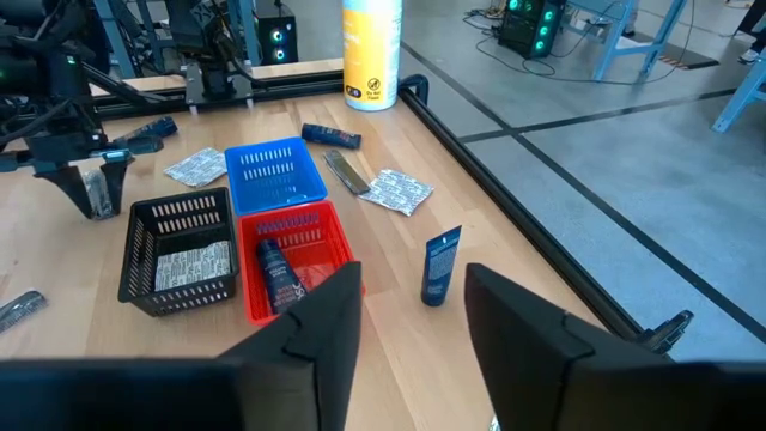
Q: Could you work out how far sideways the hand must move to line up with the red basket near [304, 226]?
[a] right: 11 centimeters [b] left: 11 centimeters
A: b
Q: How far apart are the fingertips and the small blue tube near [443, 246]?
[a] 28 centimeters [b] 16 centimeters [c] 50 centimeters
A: a
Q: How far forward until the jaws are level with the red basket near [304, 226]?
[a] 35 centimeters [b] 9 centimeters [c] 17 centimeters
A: a
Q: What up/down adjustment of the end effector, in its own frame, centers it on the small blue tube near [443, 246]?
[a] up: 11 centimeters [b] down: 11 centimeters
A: b
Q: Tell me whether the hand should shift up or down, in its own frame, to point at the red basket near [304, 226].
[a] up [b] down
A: b
